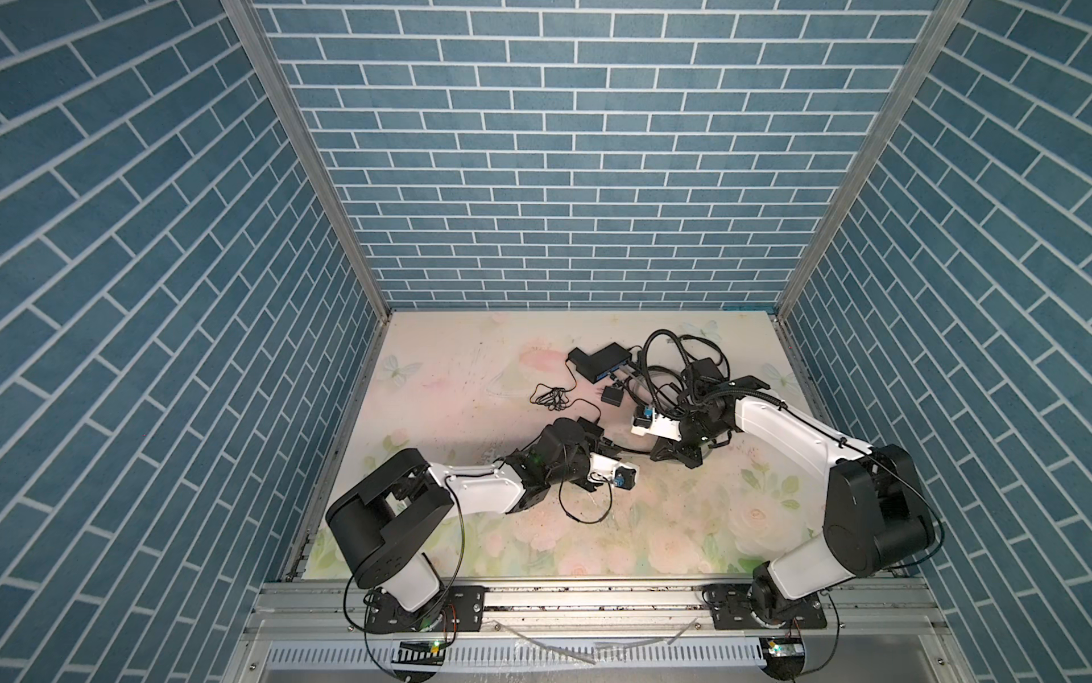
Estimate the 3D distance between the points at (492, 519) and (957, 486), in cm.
83.7
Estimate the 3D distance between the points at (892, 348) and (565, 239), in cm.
76.3
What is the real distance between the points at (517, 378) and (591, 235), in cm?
41.5
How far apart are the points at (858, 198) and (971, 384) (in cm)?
49.3
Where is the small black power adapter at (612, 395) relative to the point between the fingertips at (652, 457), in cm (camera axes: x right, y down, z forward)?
-6.1, -10.5, 18.5
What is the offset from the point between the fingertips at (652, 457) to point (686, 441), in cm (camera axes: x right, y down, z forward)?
4.5, -5.1, -8.6
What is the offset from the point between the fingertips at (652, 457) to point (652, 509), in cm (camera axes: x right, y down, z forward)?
0.5, 11.5, 2.5
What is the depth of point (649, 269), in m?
1.164
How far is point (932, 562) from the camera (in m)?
0.771
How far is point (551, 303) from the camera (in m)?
1.269
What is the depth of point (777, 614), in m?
0.683
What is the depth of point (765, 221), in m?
1.054
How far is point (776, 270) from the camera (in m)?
1.178
